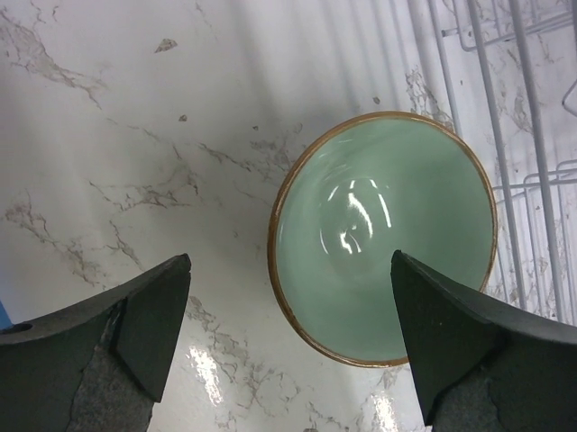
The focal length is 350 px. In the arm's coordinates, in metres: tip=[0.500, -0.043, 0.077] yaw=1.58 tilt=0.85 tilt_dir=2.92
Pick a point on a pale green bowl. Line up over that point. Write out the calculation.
Pale green bowl: pixel (389, 182)
Going straight down, the gripper lands at: (263, 242)
Offset right in the image: about 0.077 m
Offset up in the image: about 0.036 m
Image right, in the arm's axes = (cos(yaw), sin(yaw)) = (cos(1.58), sin(1.58)) = (-0.009, 1.000)
Image up, in the arm's axes = (-sin(yaw), cos(yaw)) = (-1.000, -0.009)
Move = offset right * image right + offset up * image up = 0.077 * (-0.009, 1.000) + 0.036 * (-1.000, -0.009) = (-0.037, 0.077) m
New position = tip + move = (0.500, -0.043) + (-0.037, 0.077) = (0.463, 0.034) m
Distance to move = sqrt((-0.037)^2 + 0.077^2) = 0.085 m
Lined up to begin with (within 0.02 m)? 0.085 >= 0.02, so no
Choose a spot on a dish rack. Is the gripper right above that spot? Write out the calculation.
Dish rack: pixel (534, 276)
Going straight down, the gripper lands at: (263, 242)
Offset right in the image: about 0.218 m
Offset up in the image: about -0.036 m
Image right, in the arm's axes = (cos(yaw), sin(yaw)) = (cos(1.58), sin(1.58)) = (-0.009, 1.000)
Image up, in the arm's axes = (-sin(yaw), cos(yaw)) = (-1.000, -0.009)
Move = offset right * image right + offset up * image up = 0.218 * (-0.009, 1.000) + (-0.036) * (-1.000, -0.009) = (0.034, 0.218) m
New position = tip + move = (0.500, -0.043) + (0.034, 0.218) = (0.534, 0.175) m
Distance to move = sqrt(0.034^2 + 0.218^2) = 0.221 m
Lined up (within 0.02 m)? 0.221 >= 0.02, so no
